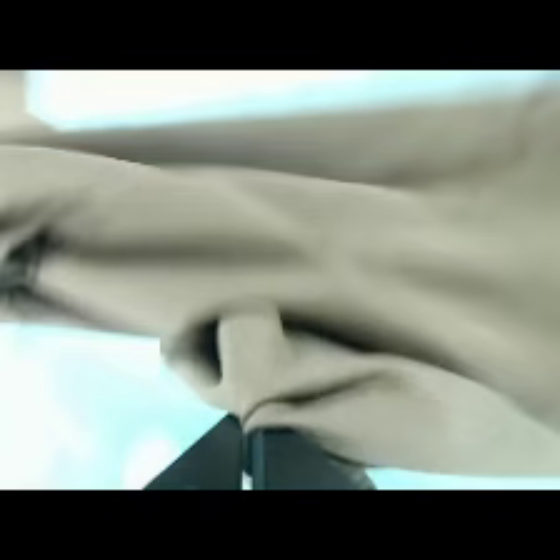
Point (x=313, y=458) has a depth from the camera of 150 millimeters.
